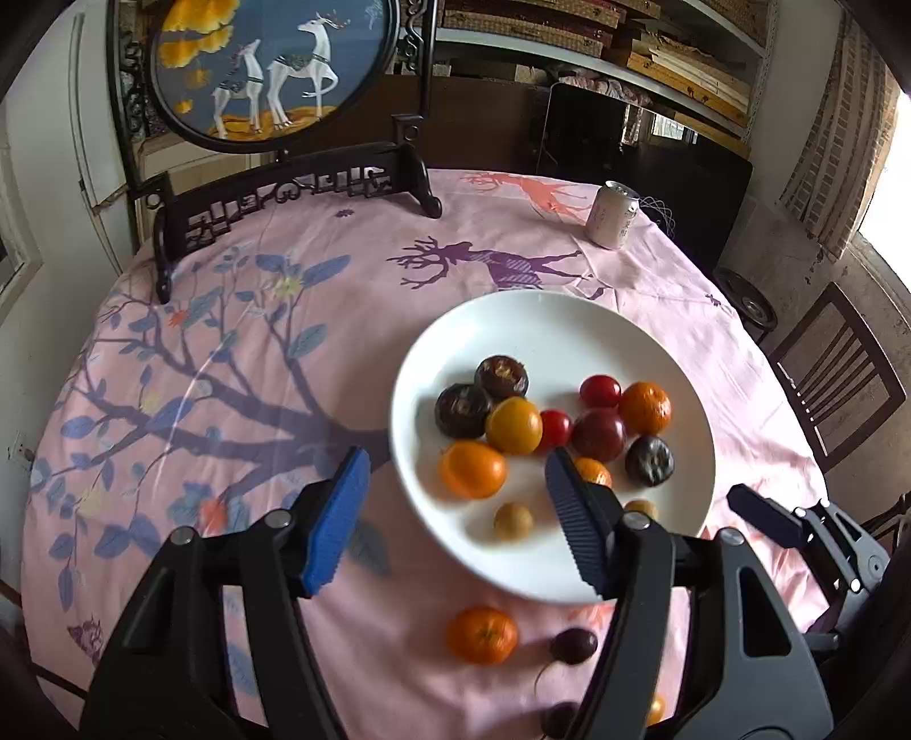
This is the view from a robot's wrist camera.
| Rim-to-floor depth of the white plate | 2.9 cm |
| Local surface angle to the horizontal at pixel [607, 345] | 33° |
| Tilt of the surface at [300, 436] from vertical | 90° |
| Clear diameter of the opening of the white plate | 24.1 cm |
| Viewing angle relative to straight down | 38° |
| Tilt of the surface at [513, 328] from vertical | 58° |
